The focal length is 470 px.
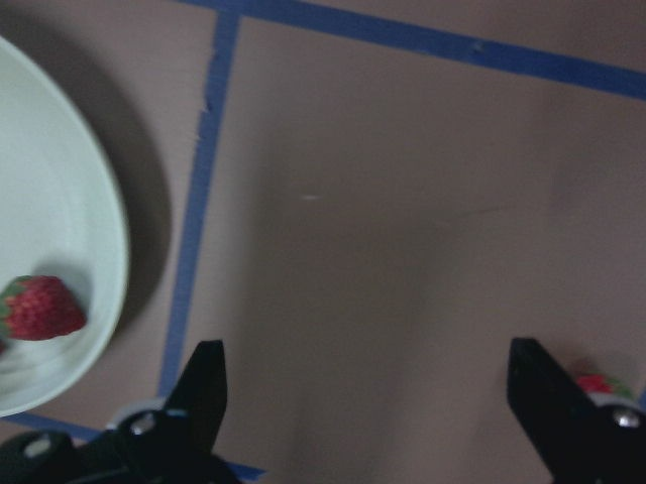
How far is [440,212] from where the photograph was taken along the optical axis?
0.206m

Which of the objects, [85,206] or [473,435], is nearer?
[85,206]

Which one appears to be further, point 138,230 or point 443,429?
point 443,429

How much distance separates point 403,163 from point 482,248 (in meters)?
0.052

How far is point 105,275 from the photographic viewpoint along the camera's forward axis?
0.735 feet

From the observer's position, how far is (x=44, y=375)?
0.793ft

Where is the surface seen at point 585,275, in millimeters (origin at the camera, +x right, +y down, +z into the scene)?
(113, 16, 210)

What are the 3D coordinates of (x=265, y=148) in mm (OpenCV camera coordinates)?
(-28, -40, 204)

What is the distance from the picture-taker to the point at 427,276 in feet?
0.712

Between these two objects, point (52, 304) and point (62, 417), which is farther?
point (62, 417)

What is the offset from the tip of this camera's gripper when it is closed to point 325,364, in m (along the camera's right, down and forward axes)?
(-0.014, 0.024, 0.079)

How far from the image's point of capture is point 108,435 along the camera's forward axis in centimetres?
9.8

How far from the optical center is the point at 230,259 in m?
0.223

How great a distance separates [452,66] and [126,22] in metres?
0.132

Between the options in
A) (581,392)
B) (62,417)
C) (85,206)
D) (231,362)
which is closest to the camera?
(581,392)

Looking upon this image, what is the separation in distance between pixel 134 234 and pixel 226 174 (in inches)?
2.14

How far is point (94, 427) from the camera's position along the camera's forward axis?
10.33 inches

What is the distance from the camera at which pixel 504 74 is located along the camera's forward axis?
185mm

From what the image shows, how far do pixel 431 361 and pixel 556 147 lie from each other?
113 millimetres

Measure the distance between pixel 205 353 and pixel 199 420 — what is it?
0.075 ft

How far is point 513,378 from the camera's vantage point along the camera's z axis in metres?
0.140

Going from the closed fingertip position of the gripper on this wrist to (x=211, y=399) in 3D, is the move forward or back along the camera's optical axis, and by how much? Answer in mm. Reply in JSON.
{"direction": "back", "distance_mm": 32}

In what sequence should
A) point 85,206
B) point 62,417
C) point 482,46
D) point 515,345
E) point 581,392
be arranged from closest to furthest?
point 581,392 → point 515,345 → point 482,46 → point 85,206 → point 62,417

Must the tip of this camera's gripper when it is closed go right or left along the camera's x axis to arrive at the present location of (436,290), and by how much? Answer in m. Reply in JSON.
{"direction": "right", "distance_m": 0.037}

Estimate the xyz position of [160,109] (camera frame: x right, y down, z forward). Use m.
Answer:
(-0.073, -0.056, 0.202)

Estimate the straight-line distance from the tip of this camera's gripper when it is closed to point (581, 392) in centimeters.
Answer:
6.7

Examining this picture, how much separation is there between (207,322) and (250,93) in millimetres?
112
